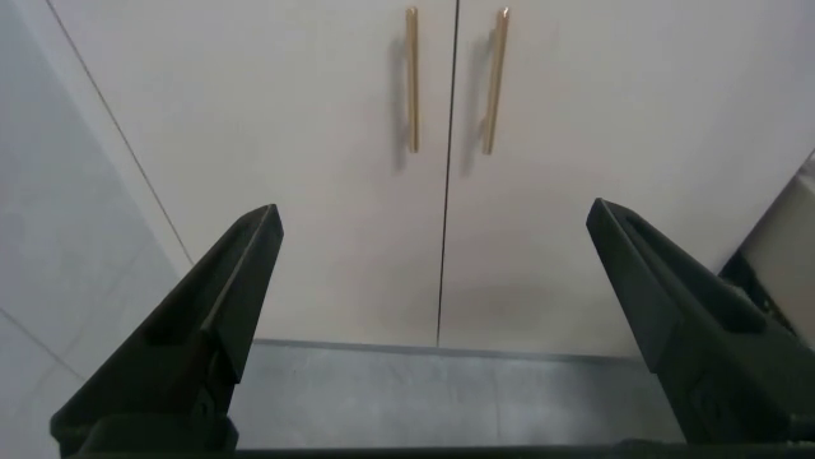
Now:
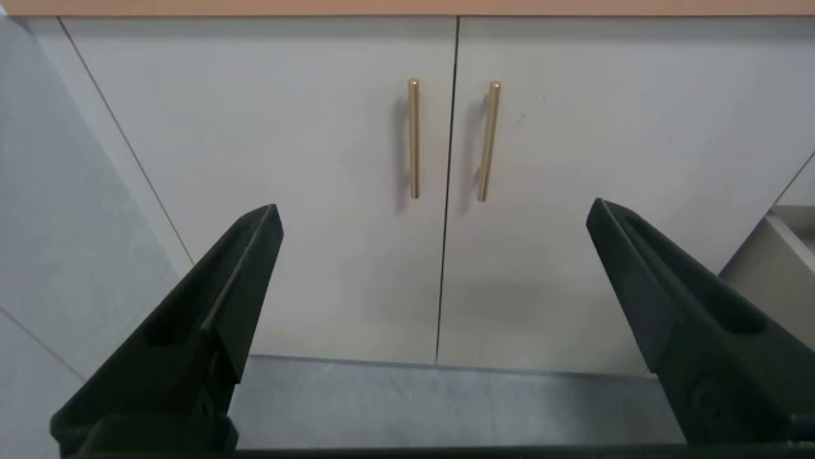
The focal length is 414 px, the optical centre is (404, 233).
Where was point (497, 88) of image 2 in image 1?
[505, 19]
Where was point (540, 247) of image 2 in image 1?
[549, 213]
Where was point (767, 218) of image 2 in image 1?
[798, 177]
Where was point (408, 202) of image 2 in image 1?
[407, 157]
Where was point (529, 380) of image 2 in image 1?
[535, 366]
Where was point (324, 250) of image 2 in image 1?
[316, 218]
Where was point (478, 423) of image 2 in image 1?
[482, 411]
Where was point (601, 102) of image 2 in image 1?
[619, 38]
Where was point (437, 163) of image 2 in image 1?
[438, 114]
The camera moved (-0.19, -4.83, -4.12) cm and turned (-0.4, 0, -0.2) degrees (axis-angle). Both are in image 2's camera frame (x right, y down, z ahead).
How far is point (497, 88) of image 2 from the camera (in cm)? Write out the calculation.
In image 1: (505, 19)
Lens distortion: small
With the camera's turn undone = (505, 19) rotated by (0.4, 0, 0.2) degrees = (506, 16)
Disparity in y = 16 - 88 = -72 px
Pixels from centre = 16 - 233 = -217 px
Depth = (focal length * move down - pixels from centre * move ahead) / disparity = (414 * (-4.83) - (-217) * (-4.12)) / (-72) = (-1999.62 - 894.04) / (-72) = -2893.66 / (-72) = 40.2 cm
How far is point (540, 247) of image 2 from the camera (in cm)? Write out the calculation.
In image 1: (549, 213)
Lens distortion: small
With the camera's turn undone = (549, 213) rotated by (0.4, 0, 0.2) degrees = (549, 211)
Disparity in y = 211 - 247 = -36 px
Pixels from centre = 211 - 233 = -22 px
Depth = (focal length * move down - pixels from centre * move ahead) / disparity = (414 * (-4.83) - (-22) * (-4.12)) / (-36) = (-1999.62 - 90.64) / (-36) = -2090.26 / (-36) = 58.1 cm
